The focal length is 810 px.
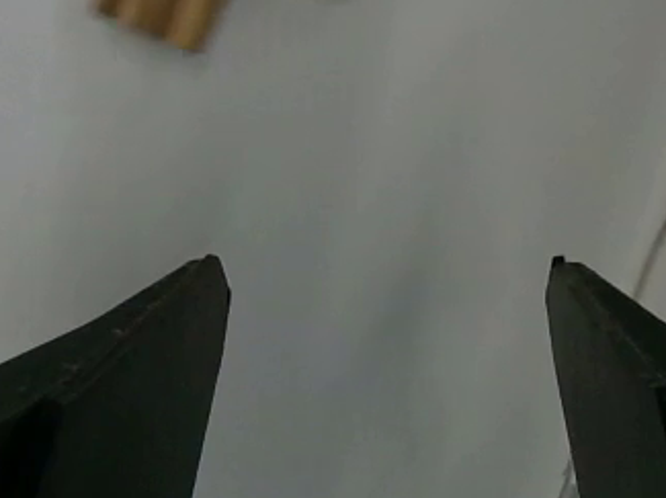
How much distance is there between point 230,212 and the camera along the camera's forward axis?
0.269m

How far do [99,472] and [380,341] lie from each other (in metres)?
0.202

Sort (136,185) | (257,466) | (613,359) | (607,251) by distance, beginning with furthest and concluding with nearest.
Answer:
(257,466), (607,251), (136,185), (613,359)

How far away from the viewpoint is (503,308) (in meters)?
0.297

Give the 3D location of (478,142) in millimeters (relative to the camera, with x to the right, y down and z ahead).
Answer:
(50, -36, 268)

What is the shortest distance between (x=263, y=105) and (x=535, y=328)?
0.134 m

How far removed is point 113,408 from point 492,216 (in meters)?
0.198

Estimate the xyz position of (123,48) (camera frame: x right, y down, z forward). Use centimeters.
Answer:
(-6.2, -6.0, 24.3)

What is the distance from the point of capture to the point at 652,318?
0.108 meters

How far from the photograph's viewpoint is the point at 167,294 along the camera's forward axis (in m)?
0.128

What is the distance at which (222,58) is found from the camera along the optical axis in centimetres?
24.7

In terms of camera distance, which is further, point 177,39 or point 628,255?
point 628,255

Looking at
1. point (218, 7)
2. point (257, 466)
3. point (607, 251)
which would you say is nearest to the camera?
point (218, 7)

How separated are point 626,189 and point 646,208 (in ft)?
0.039

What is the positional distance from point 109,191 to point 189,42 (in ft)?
0.215

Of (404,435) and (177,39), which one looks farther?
(404,435)

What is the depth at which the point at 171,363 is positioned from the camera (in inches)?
4.89

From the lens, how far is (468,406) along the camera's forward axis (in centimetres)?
31.4

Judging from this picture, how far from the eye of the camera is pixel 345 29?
247 mm

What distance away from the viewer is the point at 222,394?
0.298 metres

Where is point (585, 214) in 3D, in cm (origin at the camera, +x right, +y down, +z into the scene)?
(9.2, -1.3, 28.4)

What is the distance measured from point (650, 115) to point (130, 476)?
0.226m
